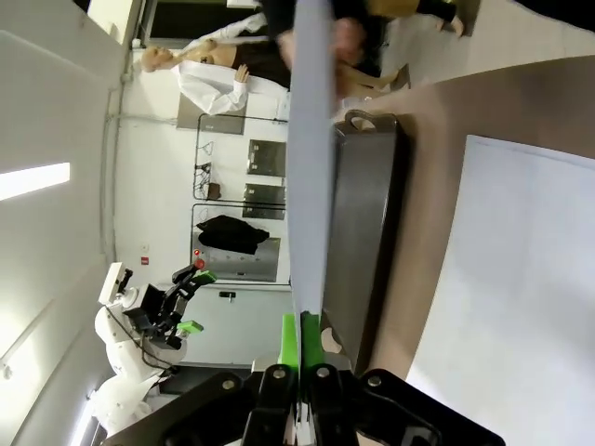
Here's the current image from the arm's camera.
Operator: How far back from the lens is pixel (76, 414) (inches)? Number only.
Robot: 104.4
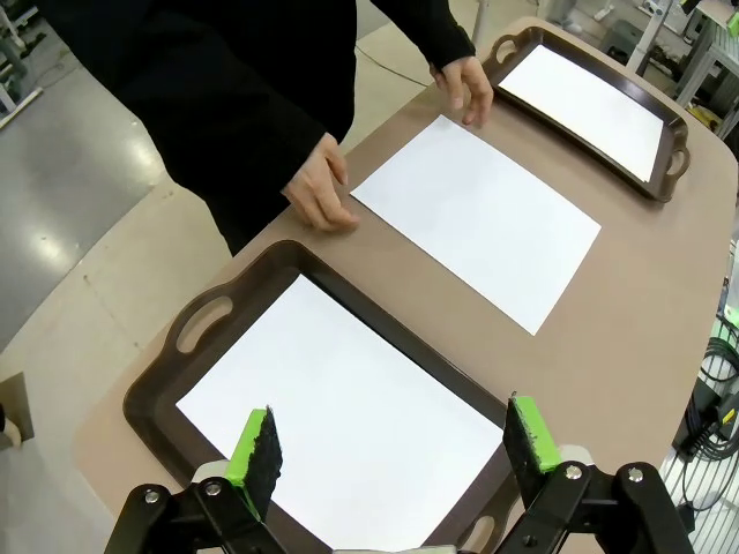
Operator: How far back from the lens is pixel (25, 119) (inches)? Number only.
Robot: 72.5
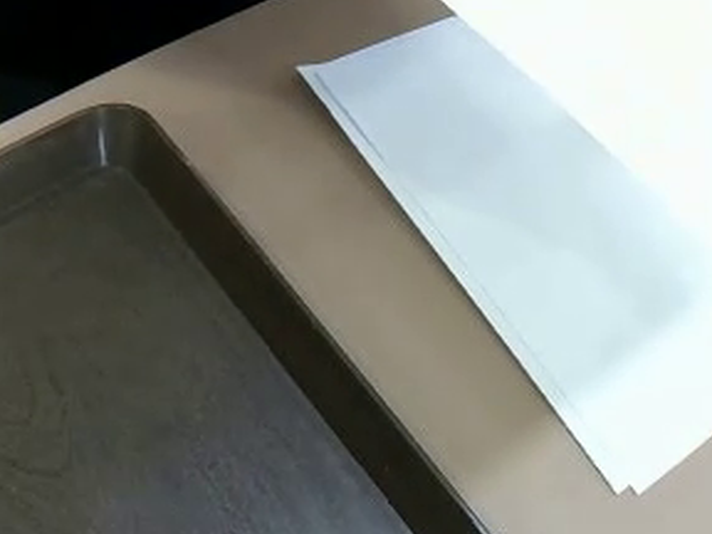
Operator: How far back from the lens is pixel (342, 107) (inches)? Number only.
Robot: 20.2
